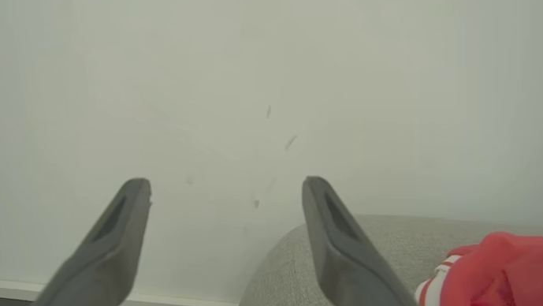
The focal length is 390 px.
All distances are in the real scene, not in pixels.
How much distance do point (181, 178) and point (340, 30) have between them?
0.858 feet

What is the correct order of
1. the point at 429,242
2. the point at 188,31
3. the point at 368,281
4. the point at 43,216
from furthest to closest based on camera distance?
the point at 43,216
the point at 188,31
the point at 429,242
the point at 368,281

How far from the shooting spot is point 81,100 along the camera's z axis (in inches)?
17.63

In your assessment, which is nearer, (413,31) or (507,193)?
(413,31)

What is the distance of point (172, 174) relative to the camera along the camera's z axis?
0.49 metres

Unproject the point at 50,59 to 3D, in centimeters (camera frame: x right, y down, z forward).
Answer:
(-25.7, -10.9, 42.8)

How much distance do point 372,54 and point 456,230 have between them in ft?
0.71

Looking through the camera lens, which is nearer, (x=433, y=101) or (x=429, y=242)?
(x=429, y=242)

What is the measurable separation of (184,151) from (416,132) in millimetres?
290

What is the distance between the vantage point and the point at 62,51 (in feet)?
1.40

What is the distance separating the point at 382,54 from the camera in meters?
0.45

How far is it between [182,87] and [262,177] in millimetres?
151

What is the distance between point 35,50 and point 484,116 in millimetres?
538

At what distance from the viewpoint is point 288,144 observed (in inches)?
19.07

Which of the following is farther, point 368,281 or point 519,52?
point 519,52

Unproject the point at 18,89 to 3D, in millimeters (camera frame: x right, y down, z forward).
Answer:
(-304, -77, 438)

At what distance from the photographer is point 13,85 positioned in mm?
435

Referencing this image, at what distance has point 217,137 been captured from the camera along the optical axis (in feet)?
1.56

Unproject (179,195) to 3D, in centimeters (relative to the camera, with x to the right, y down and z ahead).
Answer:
(-12.4, 5.8, 50.1)

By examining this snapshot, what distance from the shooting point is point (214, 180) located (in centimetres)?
49.6

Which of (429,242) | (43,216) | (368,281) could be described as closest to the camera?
(368,281)

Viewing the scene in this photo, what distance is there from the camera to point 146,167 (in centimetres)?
48.3

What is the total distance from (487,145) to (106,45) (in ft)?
1.56
